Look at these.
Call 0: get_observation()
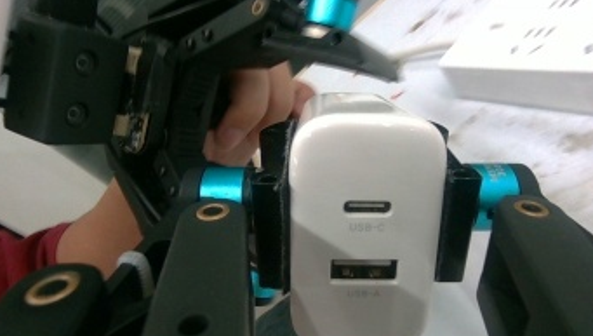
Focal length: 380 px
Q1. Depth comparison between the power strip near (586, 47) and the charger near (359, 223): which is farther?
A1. the power strip

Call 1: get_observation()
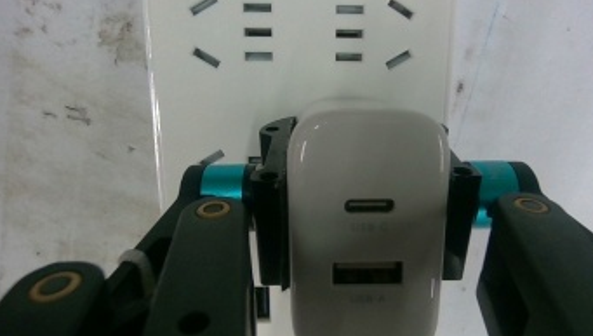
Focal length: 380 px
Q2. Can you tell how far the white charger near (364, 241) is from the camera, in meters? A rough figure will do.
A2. 0.08 m

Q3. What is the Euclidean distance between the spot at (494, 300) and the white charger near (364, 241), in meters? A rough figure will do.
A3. 0.03 m

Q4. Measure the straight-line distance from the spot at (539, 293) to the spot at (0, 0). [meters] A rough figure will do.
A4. 0.17 m

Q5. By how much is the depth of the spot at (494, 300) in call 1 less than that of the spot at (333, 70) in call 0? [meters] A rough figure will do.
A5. 0.39 m

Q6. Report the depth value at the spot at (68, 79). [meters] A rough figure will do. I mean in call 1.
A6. 0.13 m

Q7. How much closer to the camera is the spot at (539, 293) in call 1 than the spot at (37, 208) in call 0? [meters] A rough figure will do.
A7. 1.90 m

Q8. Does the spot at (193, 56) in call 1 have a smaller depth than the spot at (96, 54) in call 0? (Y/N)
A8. Y

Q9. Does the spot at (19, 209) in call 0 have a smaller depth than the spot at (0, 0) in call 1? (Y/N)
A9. N

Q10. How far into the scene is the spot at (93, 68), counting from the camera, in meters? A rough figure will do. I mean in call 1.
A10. 0.13 m

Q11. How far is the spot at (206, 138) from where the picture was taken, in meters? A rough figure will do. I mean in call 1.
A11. 0.11 m

